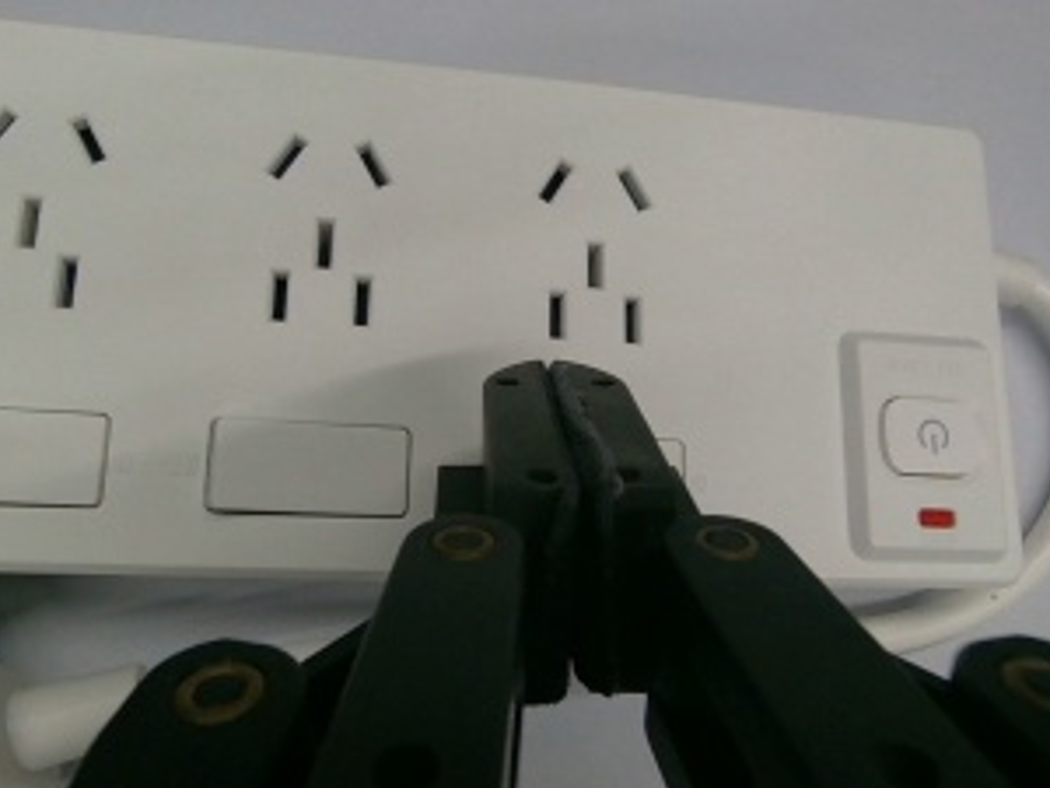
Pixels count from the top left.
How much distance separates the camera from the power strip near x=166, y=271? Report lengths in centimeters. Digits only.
11.5
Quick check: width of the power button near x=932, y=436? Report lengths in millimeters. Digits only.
13
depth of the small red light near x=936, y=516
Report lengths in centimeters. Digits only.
12.5
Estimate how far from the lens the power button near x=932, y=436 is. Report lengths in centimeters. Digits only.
12.7
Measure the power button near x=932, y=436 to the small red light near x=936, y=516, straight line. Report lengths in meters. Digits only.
0.013
